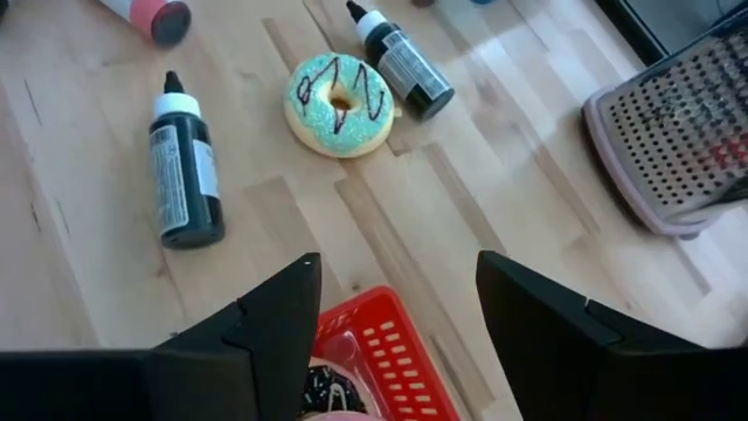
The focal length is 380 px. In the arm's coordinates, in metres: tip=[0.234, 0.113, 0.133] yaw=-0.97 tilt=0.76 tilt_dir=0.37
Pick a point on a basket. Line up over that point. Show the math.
Basket: pixel (380, 350)
Going straight down, the gripper lands at: (354, 308)
Gap right in the picture ≈ 0.019 m
Gap up in the picture ≈ -0.019 m
Picture right, in the arm's axes = (cos(yaw), sin(yaw)) = (cos(-0.97), sin(-0.97)) = (0.565, -0.825)
Picture up, in the arm's axes = (-sin(yaw), cos(yaw)) = (0.825, 0.565)
Move = gap right × picture right + gap up × picture up = 0.019 × (0.565, -0.825) + (-0.019) × (0.825, 0.565) = (-0.005, -0.026) m
Goal = tip + move = (0.234, 0.113) + (-0.005, -0.026) = (0.229, 0.087) m
Length of the move = √((-0.005)² + (-0.026)²) = 0.026 m
Lined up already (within 0.02 m)? 0.026 ≥ 0.02, so no
